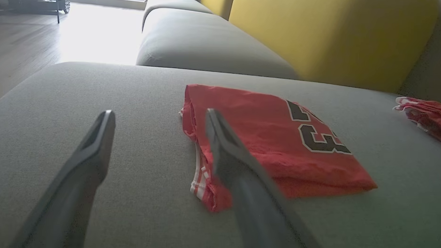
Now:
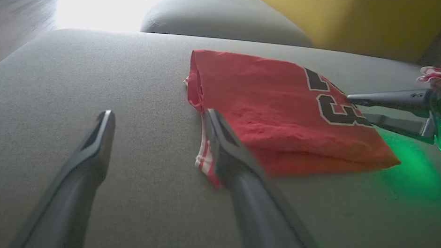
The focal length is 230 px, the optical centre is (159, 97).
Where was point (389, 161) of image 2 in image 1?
[367, 185]
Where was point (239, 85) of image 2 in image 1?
[229, 116]
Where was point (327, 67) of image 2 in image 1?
[310, 99]
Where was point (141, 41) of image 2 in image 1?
[139, 74]
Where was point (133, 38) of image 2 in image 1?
[131, 71]
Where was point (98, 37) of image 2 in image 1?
[99, 70]
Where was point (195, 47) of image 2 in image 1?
[189, 80]
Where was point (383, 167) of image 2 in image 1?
[362, 191]
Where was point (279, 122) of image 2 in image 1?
[265, 150]
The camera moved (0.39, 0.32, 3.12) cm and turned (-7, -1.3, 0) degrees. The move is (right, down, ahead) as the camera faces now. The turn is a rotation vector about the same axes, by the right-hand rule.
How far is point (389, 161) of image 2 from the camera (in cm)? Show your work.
Same point in image 1: (367, 185)
Lens distortion: too large to triangulate
Estimated depth ≈ 24.1 cm
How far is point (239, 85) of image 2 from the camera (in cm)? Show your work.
Same point in image 1: (229, 116)
Lens distortion: small
Corrected for the turn = (229, 116) rotated by (7, 1.3, 0) degrees = (235, 88)
Disparity in x = 235 - 239 = -4 px, too small to triangulate
Estimated depth ≈ 28.6 cm
